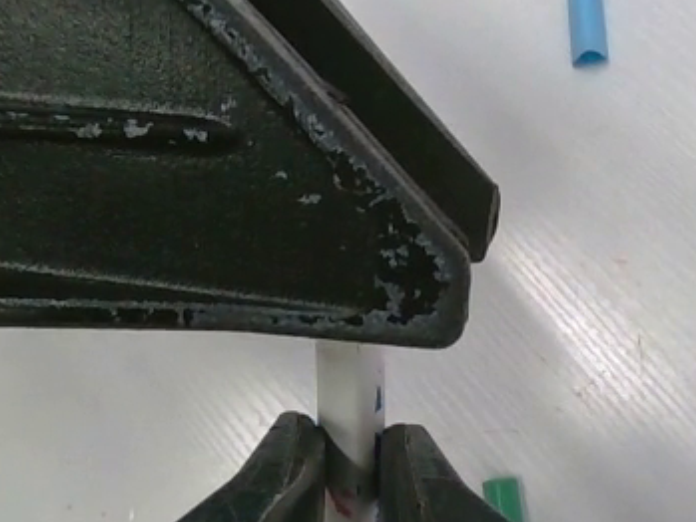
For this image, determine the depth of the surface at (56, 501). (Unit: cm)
32.7
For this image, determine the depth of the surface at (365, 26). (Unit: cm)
32.8
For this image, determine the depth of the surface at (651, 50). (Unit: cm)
28.8
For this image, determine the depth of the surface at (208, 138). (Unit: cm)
9.6
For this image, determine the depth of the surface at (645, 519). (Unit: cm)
25.2
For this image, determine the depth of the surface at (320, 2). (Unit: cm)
14.0
